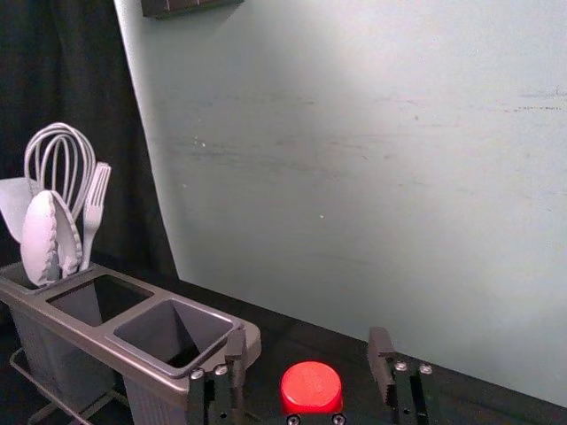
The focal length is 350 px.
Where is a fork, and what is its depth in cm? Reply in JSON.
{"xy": [97, 199], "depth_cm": 25.8}
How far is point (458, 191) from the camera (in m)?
0.596
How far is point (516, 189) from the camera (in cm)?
55.2
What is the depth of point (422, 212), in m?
0.638
